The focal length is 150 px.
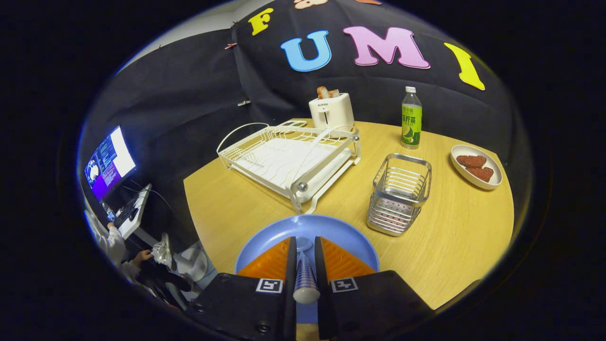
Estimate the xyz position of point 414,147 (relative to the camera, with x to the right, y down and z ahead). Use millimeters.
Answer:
(318, -100, 370)

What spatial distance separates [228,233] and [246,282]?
26.7cm

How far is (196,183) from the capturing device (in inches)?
20.73

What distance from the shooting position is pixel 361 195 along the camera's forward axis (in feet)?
0.956

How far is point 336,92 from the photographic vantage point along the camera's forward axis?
473 mm

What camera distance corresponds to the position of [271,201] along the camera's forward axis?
340 millimetres

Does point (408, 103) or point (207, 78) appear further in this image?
point (207, 78)

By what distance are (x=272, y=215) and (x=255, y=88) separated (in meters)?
1.008

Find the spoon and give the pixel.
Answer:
[306,279]

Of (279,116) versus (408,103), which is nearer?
(408,103)

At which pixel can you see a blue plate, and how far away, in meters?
(307, 228), 0.240 meters

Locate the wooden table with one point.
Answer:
[464,246]

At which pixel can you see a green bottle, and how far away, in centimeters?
[411,118], 32.1 centimeters

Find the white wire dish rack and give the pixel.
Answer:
[288,158]

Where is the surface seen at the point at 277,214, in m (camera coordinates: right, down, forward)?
(-0.059, 0.088, 0.301)

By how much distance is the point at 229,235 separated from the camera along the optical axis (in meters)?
0.275

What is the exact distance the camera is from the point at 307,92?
727mm

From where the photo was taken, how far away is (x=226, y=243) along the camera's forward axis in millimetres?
256

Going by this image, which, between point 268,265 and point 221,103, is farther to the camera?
point 221,103

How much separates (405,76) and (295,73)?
56.3cm

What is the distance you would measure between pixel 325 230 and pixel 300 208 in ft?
0.229

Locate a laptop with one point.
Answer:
[111, 166]

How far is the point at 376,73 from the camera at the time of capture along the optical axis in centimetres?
46.1
